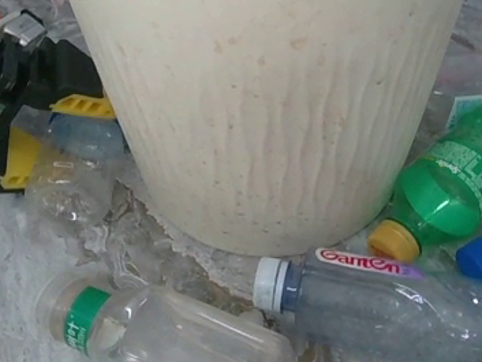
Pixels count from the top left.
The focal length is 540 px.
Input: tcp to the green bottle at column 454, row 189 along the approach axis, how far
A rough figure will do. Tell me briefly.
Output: 223 millimeters in the pointing direction.
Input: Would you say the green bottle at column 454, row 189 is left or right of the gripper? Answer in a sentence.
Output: For the green bottle at column 454, row 189, it's right.
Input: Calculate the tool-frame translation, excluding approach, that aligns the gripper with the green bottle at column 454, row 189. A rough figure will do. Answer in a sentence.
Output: The gripper should go 147 millimeters right and 127 millimeters down.
